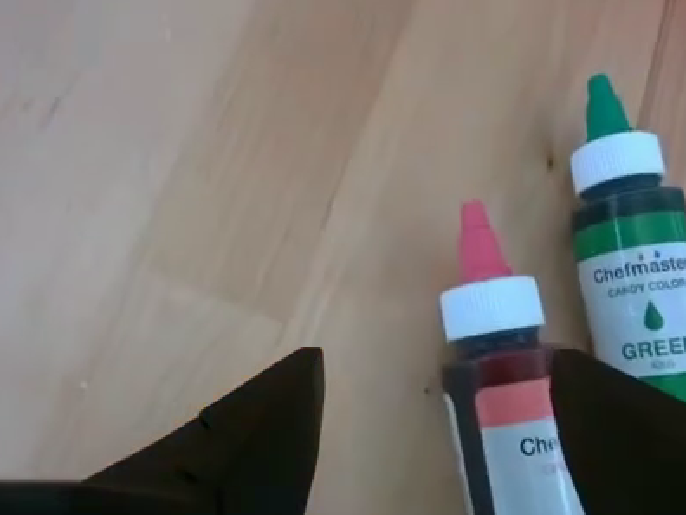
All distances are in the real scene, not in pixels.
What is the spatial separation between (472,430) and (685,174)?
0.486 ft

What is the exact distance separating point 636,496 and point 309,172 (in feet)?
0.45

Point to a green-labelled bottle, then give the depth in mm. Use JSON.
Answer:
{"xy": [640, 288], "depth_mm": 160}

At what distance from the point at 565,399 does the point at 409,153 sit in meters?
0.12

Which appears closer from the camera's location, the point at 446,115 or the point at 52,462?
the point at 52,462

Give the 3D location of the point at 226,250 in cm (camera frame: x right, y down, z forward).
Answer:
(-3.5, -0.2, 17.2)

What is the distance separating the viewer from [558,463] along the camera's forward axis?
138 mm

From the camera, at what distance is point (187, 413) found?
15.8 cm

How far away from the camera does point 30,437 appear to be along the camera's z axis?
14.9cm

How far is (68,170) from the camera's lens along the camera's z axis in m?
0.17

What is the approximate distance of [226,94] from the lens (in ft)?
0.61

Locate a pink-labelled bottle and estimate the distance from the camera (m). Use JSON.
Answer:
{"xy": [504, 394], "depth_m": 0.143}

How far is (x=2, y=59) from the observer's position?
0.570ft

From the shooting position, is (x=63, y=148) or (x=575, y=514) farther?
(x=63, y=148)

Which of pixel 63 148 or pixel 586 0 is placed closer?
pixel 63 148

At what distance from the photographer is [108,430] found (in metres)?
0.15

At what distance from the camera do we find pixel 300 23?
198 millimetres

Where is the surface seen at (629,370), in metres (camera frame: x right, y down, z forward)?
(0.085, 0.033, 0.158)

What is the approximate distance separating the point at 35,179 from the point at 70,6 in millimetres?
58
